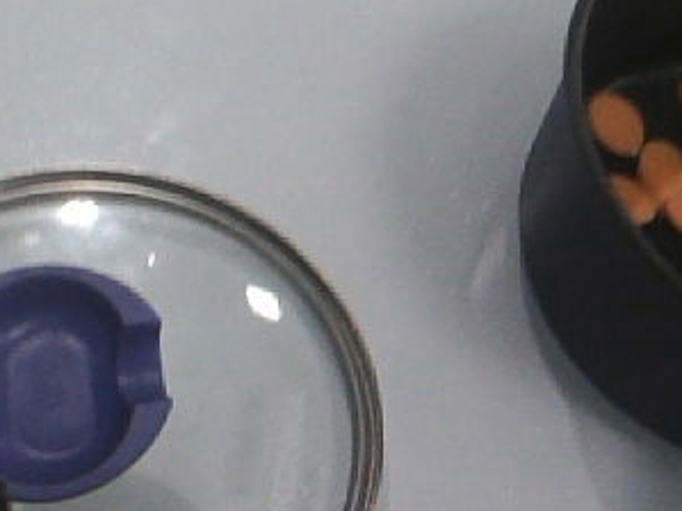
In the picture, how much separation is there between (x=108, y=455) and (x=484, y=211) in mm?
159

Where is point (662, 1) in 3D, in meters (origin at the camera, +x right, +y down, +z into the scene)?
(0.102, -0.080, 0.357)

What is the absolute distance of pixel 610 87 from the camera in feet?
1.264

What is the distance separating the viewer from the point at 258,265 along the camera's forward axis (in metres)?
0.350

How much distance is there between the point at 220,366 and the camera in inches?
13.15

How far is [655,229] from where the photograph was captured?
1.182ft

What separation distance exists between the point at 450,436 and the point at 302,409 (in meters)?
0.045

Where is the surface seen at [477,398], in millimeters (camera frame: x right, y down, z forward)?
(42, 43, 337)

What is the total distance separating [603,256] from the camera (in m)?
0.287

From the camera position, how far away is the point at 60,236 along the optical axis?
1.142 ft

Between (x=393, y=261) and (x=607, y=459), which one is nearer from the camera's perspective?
(x=607, y=459)

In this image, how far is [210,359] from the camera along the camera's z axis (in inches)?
13.19

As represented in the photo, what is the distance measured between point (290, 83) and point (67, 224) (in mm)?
90

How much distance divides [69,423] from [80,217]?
0.316ft

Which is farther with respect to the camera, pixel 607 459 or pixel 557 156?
pixel 607 459

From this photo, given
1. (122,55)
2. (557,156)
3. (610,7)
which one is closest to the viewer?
(557,156)

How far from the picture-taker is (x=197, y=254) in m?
0.350

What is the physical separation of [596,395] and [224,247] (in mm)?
124

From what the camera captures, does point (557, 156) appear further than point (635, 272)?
Yes

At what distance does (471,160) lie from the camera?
376 millimetres

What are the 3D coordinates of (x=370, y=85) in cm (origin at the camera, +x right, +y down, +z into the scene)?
(1.0, -5.8, 38.6)

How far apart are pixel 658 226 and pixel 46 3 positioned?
0.218m

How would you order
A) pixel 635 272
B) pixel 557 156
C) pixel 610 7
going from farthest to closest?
pixel 610 7 → pixel 557 156 → pixel 635 272
